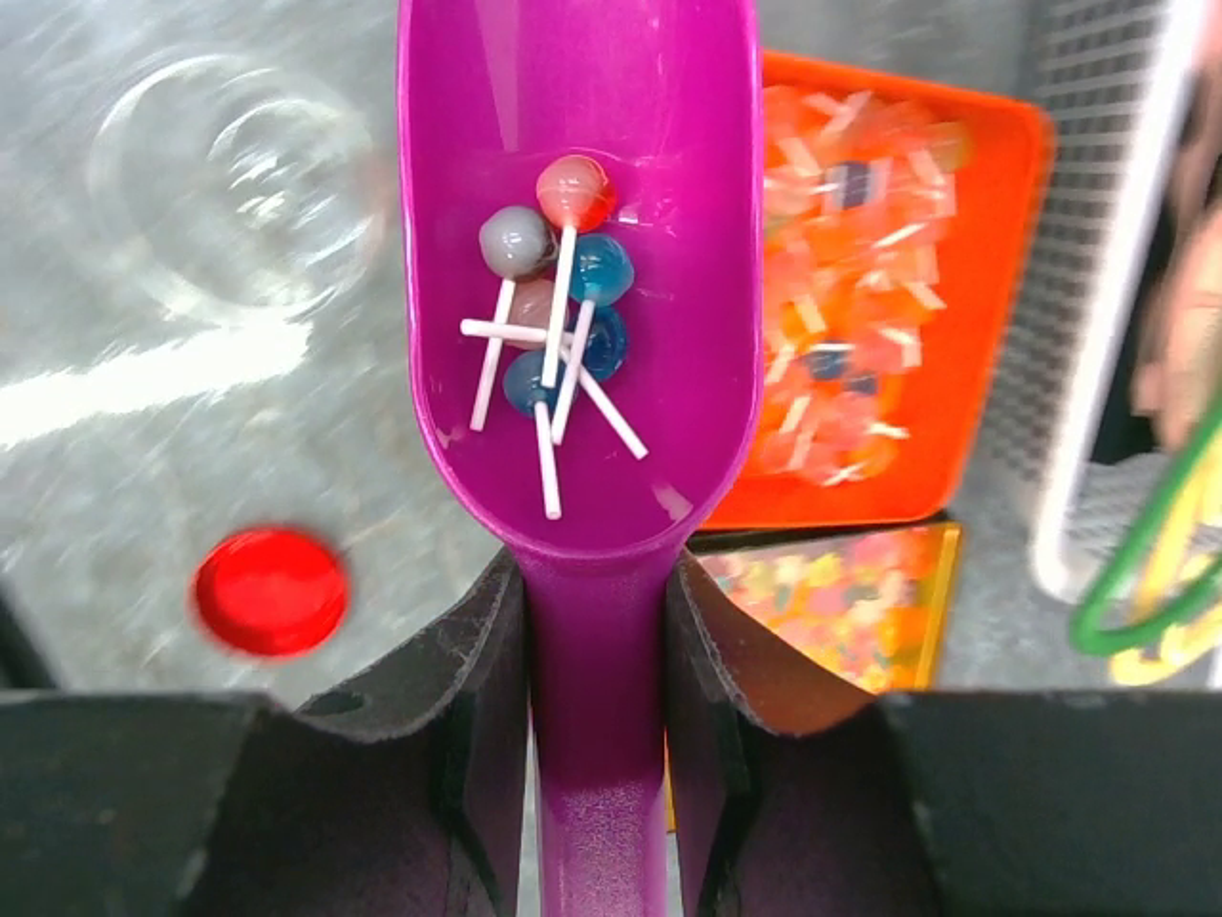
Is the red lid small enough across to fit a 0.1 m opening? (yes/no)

Yes.

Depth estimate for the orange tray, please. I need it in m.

About 0.369 m.

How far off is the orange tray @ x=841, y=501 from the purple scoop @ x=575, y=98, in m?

About 0.279 m.

